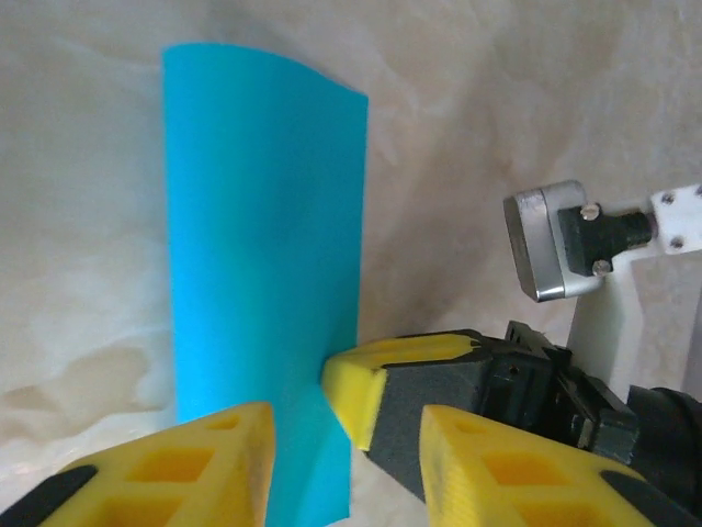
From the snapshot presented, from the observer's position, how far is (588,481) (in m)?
0.061

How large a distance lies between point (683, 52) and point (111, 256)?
0.438 m

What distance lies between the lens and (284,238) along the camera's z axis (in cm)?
15.5

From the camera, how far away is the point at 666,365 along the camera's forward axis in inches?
17.95

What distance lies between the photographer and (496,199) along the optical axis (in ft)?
0.781

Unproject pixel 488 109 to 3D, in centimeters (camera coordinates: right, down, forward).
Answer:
(7.5, -8.1, 22.1)

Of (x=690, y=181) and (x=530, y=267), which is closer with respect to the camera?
(x=530, y=267)

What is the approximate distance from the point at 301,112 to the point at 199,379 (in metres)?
0.099

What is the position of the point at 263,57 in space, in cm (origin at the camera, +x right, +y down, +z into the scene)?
(-2.5, -6.5, 13.3)

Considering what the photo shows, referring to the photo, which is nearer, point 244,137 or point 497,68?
point 244,137

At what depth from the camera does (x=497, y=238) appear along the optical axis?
0.244 m

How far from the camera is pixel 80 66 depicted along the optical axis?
12.0cm

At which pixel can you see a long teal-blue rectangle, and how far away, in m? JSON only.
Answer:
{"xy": [262, 253], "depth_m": 0.150}

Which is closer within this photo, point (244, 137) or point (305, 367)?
point (244, 137)

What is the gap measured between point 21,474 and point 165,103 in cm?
12.2

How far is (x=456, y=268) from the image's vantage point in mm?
229

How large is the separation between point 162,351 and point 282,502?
8.6cm

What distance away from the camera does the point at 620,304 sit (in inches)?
5.47
